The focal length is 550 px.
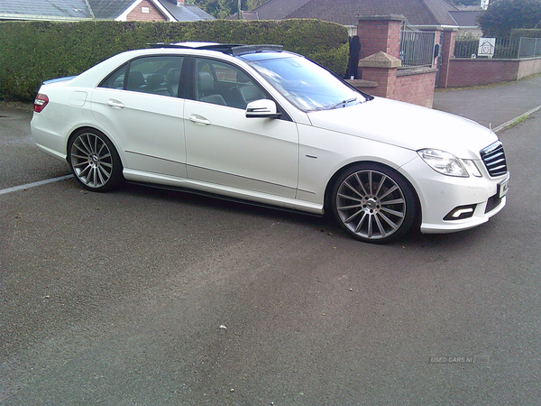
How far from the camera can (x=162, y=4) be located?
34875mm

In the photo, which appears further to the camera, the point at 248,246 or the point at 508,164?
the point at 508,164

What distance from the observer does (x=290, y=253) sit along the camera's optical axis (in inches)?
196

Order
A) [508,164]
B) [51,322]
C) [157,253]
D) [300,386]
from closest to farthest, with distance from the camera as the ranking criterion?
[300,386]
[51,322]
[157,253]
[508,164]

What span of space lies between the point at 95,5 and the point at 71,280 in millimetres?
29820

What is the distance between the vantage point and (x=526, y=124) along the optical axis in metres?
12.1

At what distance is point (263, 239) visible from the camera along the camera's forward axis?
17.4 feet

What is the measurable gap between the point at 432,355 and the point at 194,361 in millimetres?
1490

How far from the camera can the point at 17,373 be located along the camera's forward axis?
326cm

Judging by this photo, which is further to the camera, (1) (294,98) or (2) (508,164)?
(2) (508,164)

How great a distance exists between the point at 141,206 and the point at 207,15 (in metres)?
39.2

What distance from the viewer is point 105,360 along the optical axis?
3.38m

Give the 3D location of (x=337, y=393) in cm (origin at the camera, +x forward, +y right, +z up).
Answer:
(308, 38, -107)

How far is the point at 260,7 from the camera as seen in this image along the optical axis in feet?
153

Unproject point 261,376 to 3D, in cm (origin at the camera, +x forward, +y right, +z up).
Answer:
(323, -5, -103)

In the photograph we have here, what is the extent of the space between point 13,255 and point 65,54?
1071cm

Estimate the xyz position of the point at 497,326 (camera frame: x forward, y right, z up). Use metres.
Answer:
(3.77, 1.56, -0.85)

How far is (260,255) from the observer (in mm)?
4918

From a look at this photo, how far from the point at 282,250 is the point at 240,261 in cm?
45

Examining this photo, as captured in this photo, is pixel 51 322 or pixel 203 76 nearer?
pixel 51 322

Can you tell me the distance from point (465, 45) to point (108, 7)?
19.0 m

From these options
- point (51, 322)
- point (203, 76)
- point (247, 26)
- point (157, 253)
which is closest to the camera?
point (51, 322)

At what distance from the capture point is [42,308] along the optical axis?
400cm
